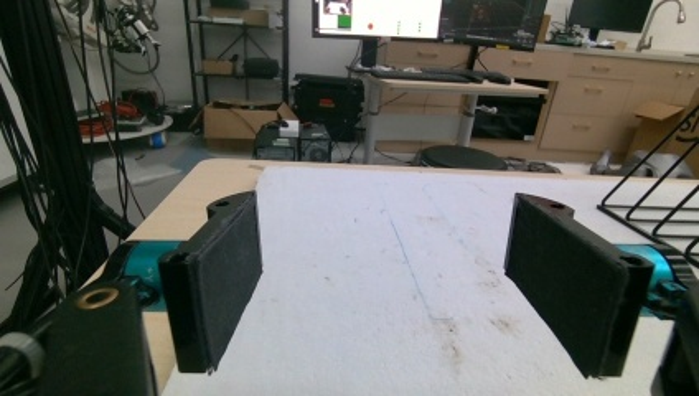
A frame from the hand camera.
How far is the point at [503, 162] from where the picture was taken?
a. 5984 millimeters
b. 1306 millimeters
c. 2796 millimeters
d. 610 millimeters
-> b
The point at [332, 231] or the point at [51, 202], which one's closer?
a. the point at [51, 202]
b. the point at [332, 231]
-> b
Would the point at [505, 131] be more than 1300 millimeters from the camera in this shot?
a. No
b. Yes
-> b
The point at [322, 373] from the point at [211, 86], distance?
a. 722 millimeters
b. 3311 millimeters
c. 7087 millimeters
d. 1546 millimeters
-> b
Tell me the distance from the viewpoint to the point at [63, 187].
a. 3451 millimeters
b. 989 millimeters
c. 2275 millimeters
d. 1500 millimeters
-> b
